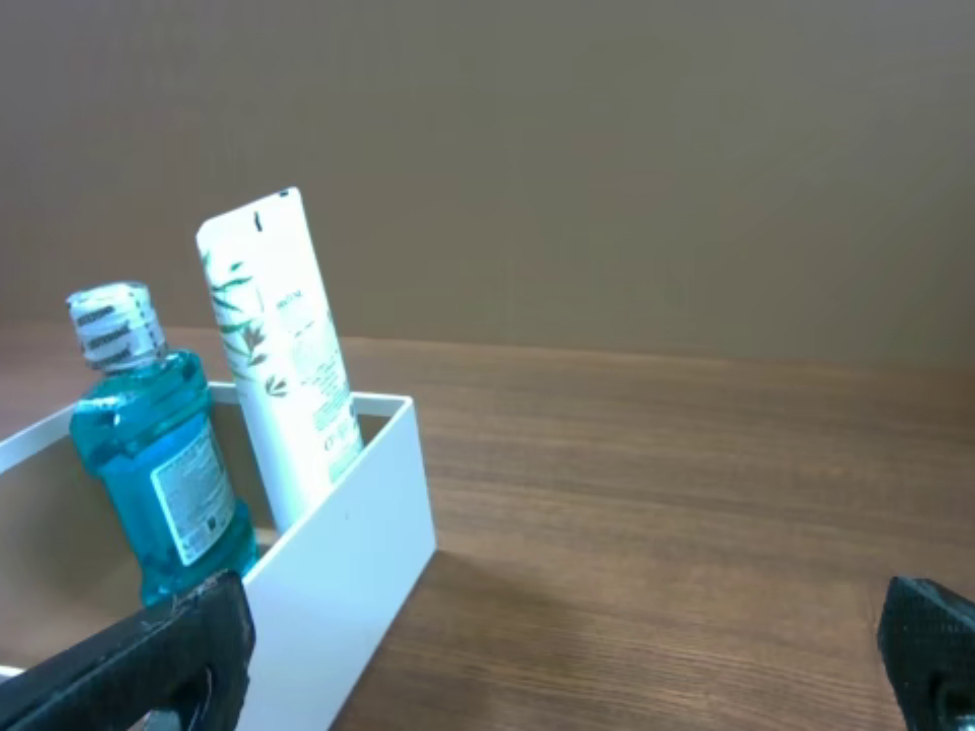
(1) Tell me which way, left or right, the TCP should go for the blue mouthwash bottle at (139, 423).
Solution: left
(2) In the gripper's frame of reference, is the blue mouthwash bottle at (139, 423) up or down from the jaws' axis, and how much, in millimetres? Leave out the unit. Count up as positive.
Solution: -72
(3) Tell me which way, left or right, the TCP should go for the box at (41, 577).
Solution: left
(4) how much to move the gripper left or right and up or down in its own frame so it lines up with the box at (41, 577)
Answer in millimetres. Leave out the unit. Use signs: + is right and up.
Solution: [-282, -170]
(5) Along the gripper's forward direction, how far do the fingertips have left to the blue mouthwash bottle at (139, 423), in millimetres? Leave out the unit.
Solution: 178
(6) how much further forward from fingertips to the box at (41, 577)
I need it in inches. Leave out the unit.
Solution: 7.4
